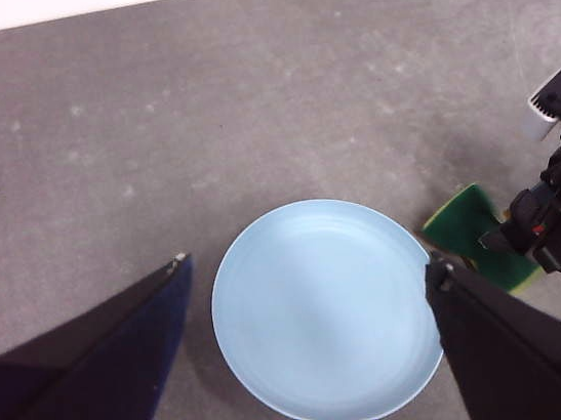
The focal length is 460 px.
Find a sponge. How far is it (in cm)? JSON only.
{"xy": [455, 229], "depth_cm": 46.5}
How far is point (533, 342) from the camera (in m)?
0.082
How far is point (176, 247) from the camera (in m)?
0.449
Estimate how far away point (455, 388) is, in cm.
38.7
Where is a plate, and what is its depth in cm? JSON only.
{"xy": [325, 325], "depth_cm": 40.7}
